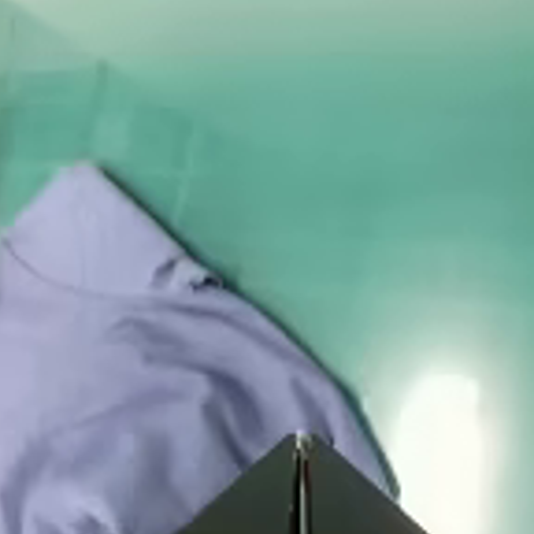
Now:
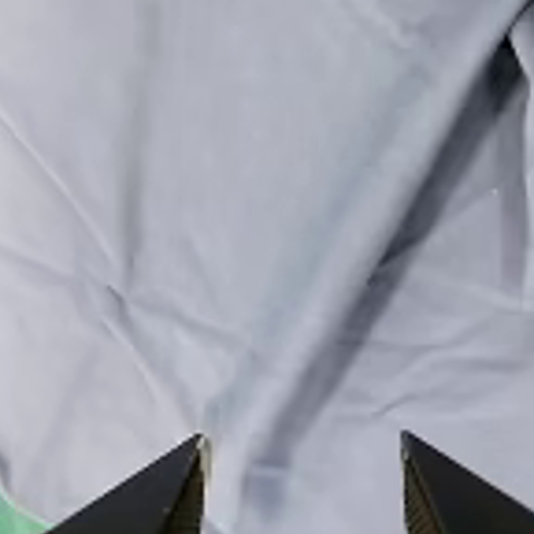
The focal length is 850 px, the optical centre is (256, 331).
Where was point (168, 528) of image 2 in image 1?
on the gripper
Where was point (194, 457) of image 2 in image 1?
on the gripper
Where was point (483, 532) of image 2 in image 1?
on the gripper
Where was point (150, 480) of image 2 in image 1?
on the gripper
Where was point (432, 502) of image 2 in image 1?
on the gripper
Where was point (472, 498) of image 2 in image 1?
on the gripper
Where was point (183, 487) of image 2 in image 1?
on the gripper
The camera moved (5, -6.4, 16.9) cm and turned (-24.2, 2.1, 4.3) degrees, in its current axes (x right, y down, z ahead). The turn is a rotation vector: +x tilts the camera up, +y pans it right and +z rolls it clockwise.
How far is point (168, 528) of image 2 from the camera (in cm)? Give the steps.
In image 1: it moves with the camera, so can't triangulate
Depth by eye ≈ 13.5 cm
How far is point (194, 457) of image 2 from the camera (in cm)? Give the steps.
In image 1: it moves with the camera, so can't triangulate
Depth by eye ≈ 15.5 cm
